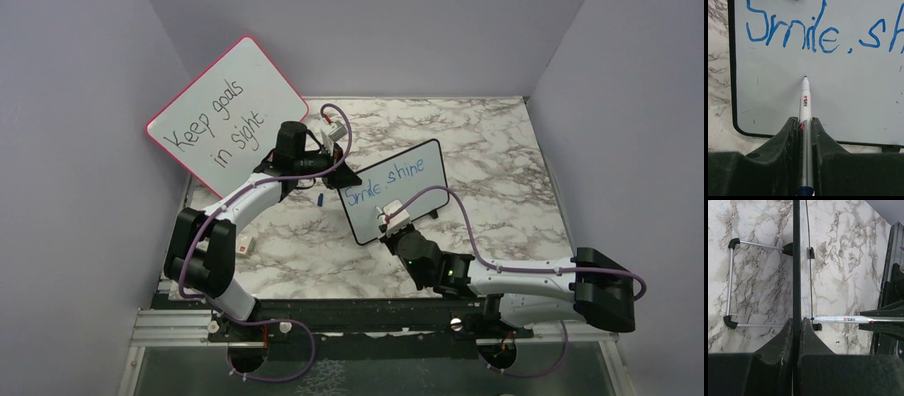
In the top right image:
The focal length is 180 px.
Prompt: Depth estimate for the marker at (805, 98), please. In cm, please. Round it. Reply in plain English.
Response: About 16 centimeters from the camera.

Prompt: From where this photo was taken, how far away is the point at (749, 130)? In cm, please. Round it. Reply in plain English.
Response: Somewhere near 24 centimeters.

Prompt: Depth to the point at (720, 36), please. In cm, please. Round it. Reply in plain English.
Response: About 32 centimeters from the camera.

Prompt: Estimate depth: the point at (726, 160). In cm, please. Round it. Reply in plain English.
Response: Somewhere near 3 centimeters.

Prompt: How far from the camera would you say the point at (820, 62) is? In cm, please. Round it. Reply in plain English.
Response: I'd say 20 centimeters.

